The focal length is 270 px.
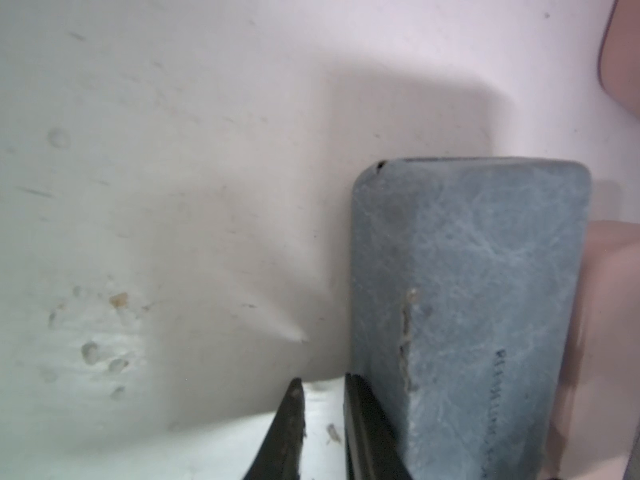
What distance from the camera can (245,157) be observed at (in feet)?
0.245

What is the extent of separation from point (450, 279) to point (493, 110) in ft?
0.223

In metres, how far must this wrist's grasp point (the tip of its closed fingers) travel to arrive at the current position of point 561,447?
0.098

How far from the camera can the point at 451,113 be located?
90 mm

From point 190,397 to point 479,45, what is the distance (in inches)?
5.58

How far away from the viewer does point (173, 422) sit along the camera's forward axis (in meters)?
0.086

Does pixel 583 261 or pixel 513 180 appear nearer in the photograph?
pixel 513 180

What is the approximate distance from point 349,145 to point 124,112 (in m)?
0.058

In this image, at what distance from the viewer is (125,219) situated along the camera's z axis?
70 millimetres

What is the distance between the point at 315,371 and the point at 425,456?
0.133 ft

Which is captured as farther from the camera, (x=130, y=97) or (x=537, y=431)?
(x=537, y=431)

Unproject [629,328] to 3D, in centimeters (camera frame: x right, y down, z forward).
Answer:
(12.4, 3.3, 10.3)

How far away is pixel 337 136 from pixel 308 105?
0.012 meters

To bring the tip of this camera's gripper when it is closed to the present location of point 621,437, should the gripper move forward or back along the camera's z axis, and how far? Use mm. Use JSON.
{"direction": "forward", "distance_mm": 24}

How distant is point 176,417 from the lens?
0.086 m

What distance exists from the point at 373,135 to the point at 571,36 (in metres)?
0.094

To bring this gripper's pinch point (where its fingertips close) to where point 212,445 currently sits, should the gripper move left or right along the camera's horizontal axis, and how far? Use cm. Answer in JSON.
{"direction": "left", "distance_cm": 4.0}

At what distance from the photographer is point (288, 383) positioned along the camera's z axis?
0.095 m

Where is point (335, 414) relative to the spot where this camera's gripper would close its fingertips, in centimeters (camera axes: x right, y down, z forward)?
(0.2, 1.4, 1.0)

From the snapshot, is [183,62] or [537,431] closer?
[183,62]

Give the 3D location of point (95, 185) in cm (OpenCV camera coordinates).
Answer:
(-5.4, -1.2, 6.7)

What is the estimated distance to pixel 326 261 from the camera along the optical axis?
90 mm

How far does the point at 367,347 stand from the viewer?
0.084 metres

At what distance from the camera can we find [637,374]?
0.113 meters

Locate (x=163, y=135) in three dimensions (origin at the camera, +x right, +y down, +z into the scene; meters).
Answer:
(-0.039, -0.024, 0.068)
